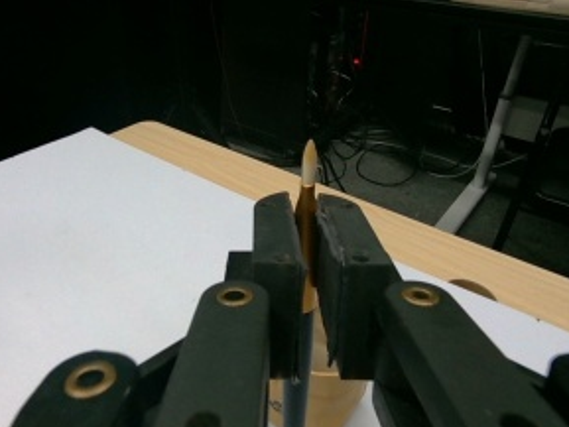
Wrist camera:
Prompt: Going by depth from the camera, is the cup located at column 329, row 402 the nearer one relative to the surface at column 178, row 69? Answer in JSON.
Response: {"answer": true}

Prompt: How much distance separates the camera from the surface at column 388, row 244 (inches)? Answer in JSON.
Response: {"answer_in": 17.6}

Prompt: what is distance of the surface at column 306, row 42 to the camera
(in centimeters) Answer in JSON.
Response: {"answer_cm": 153.5}

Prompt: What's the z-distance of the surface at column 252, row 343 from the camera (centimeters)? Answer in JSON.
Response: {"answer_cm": 5.9}

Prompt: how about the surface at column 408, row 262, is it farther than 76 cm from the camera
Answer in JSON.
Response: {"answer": false}

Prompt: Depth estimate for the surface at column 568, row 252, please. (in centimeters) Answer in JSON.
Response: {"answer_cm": 142.4}

